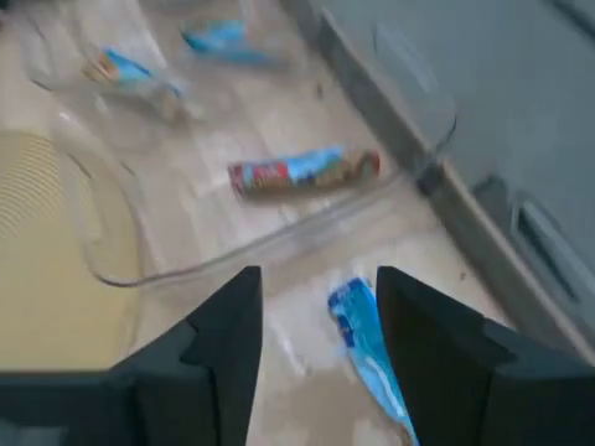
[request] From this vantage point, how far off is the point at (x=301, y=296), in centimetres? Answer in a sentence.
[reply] Its depth is about 33.3 centimeters.
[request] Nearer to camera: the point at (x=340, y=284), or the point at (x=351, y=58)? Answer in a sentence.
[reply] The point at (x=340, y=284) is closer to the camera.
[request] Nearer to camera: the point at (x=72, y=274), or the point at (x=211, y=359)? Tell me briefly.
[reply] Should be the point at (x=211, y=359).
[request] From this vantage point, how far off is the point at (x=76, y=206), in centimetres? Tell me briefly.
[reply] Somewhere near 37.0 centimeters.
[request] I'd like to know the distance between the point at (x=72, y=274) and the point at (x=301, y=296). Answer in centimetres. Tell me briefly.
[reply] Around 20.4 centimeters.
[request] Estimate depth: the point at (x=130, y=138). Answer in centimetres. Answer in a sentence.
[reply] It's about 40.0 centimeters away.
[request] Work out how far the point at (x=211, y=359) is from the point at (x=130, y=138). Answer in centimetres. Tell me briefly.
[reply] About 38.9 centimeters, straight-line.
